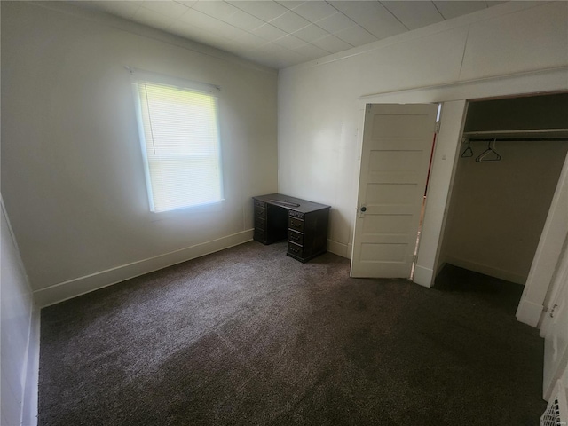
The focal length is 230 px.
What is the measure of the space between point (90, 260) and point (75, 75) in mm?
1886

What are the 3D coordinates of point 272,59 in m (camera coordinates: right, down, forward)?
(-0.16, -2.23, 3.35)

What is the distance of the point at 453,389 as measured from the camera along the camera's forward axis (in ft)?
5.13

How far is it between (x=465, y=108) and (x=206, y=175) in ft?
10.3

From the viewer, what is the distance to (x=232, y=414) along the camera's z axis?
4.60 feet

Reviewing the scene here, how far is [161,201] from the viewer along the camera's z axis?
2.95 metres

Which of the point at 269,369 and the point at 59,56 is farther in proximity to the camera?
the point at 59,56

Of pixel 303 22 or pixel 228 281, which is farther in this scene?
pixel 228 281

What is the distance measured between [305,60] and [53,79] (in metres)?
2.91

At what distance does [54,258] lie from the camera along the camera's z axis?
7.68 feet

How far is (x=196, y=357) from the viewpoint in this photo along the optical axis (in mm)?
1797

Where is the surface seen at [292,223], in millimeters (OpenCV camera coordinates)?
(124, 150, 3377)

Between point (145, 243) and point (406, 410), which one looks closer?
point (406, 410)

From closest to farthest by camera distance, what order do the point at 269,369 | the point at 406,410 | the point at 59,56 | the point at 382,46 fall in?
the point at 406,410 → the point at 269,369 → the point at 59,56 → the point at 382,46

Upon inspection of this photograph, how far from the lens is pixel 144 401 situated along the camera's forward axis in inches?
58.1

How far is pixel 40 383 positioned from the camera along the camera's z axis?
1576mm

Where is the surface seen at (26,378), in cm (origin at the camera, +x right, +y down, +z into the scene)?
(-167, 107, 149)

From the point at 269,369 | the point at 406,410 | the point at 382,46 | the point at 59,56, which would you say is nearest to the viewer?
the point at 406,410

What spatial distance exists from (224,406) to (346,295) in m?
1.58

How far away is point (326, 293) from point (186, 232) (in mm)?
2092

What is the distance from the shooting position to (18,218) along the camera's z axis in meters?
2.11

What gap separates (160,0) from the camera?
2020 millimetres

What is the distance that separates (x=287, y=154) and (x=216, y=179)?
4.35ft
